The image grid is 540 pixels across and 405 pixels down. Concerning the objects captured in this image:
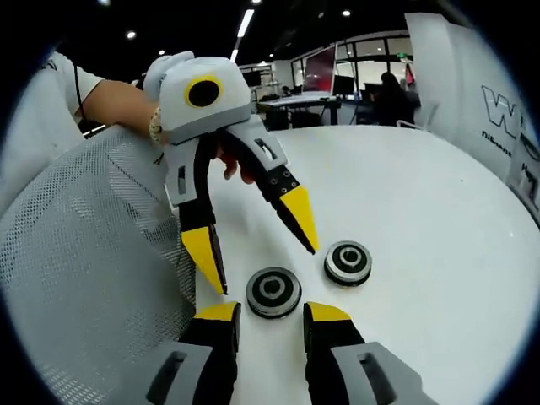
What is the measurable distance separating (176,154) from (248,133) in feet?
0.211

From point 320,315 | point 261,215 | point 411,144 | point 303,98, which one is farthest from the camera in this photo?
point 303,98

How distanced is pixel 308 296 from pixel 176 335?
125mm

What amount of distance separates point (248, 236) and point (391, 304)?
0.164 metres

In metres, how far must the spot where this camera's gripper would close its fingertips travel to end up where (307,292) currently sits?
0.031

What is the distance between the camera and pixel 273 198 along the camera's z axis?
0.447 ft

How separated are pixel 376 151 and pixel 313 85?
49.7 centimetres

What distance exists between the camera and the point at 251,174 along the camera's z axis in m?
0.154

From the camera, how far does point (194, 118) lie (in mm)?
112

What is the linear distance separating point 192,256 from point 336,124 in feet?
2.773

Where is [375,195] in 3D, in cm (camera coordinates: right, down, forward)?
(15.7, -3.0, 23.8)

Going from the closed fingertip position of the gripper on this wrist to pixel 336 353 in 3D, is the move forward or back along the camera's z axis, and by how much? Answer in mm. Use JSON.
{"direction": "back", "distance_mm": 76}

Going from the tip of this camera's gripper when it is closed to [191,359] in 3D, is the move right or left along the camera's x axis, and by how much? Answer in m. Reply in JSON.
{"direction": "left", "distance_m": 0.033}

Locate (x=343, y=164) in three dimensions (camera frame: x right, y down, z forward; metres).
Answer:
(0.141, -0.100, 0.323)

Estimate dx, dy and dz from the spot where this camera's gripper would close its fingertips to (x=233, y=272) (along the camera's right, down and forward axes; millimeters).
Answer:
(-42, -6, 39)

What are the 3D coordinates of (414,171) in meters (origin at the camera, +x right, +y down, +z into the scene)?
(0.312, -0.096, 0.292)

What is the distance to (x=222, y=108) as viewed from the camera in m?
0.116

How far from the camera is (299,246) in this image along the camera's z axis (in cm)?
18.2

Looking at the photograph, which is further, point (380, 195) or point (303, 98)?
point (303, 98)

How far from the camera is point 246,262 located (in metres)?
0.173

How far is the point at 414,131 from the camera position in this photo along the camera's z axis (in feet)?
2.129

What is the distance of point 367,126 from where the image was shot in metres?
0.628

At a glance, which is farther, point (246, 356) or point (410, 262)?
point (410, 262)

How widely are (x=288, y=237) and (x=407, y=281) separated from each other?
136 mm

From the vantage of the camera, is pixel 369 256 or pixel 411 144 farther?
pixel 411 144

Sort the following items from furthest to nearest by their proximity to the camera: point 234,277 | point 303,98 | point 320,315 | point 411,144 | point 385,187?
point 303,98
point 411,144
point 385,187
point 234,277
point 320,315

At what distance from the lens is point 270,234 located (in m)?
0.200
